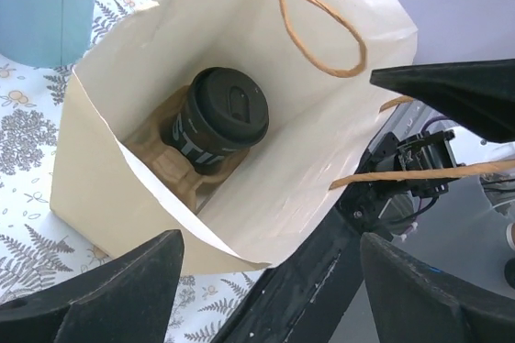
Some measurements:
Q1. what sideways direction should the blue cup move in to be centred in the image horizontally?
A1. Right.

Q2. For a robot that picked up the black lid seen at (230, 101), which way would it carry it to reach the blue cup, left or right in the frame?
A2. Left.

Q3. Does moving the gripper forward 50 cm result in the fingertips stopping short of the blue cup?
A3. No.

Q4. To put the black lid at the blue cup, which way in the frame must it move? Answer with up or down.
A4. Up.

